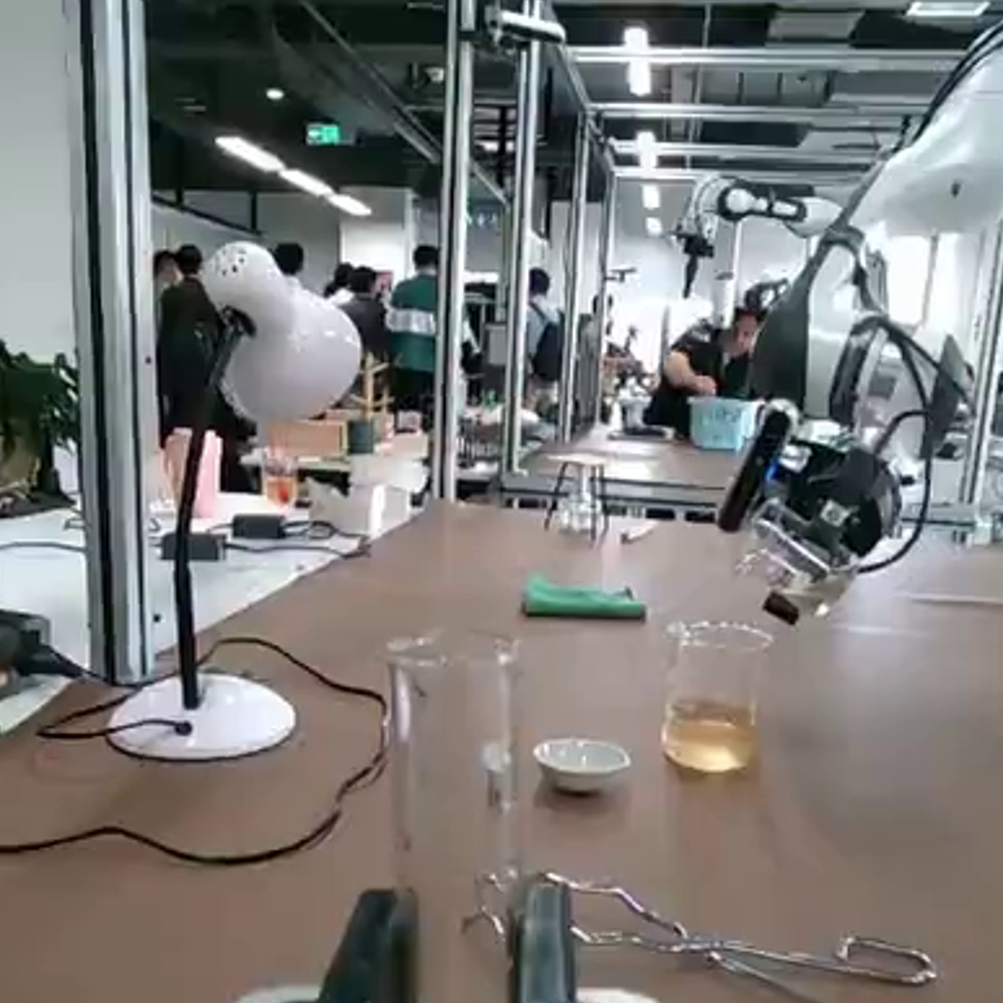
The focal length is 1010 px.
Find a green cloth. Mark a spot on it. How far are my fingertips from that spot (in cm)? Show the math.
Where the fingertips would meet: pixel (466, 944), depth ≈ 15.6 cm
Green cloth: pixel (542, 602), depth ≈ 119.7 cm
Ahead = object depth − fingertip depth = 119.7 − 15.6 = 104.1 cm
Right of the fingertips ≈ 3.5 cm
Down from the fingertips ≈ -6.9 cm
Distance = √(ahead² + right² + down²) = √(104.1² + 3.5² + (-6.9)²) = 104.4 cm
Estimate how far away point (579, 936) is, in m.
0.52
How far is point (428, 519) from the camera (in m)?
1.82
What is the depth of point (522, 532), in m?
1.74
